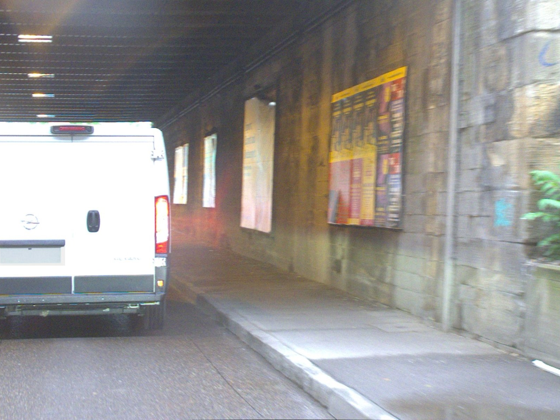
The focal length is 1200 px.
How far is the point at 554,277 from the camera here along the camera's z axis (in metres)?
9.38

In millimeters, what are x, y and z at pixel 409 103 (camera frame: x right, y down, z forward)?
(1455, -1193, 13481)

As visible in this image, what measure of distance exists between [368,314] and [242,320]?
58.3 inches

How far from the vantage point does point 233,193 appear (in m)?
27.9

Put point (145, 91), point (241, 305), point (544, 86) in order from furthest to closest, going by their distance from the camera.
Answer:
1. point (145, 91)
2. point (241, 305)
3. point (544, 86)

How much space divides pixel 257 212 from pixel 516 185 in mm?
13867

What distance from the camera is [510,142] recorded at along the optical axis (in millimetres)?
10436

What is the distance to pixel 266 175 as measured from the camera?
22.9m

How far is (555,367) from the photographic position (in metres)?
9.28

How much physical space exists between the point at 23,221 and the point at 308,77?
8482 mm

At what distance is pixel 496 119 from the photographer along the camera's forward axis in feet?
35.4

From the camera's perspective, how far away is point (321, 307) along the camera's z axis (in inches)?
581

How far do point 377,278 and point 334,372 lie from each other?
5.22 metres

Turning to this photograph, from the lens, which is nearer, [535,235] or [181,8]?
[535,235]

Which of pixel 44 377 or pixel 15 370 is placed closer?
pixel 44 377

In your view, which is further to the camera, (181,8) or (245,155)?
(245,155)

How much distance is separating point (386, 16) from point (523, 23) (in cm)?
463

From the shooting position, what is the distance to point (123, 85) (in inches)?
1335

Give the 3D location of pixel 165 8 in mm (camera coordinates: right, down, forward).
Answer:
(-1969, -3441, 20622)

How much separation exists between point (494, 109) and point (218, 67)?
772 inches

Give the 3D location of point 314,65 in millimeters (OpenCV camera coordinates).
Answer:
(539, -2269, 18968)

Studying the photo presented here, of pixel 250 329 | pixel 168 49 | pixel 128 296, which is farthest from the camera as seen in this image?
pixel 168 49

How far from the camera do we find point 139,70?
29519mm
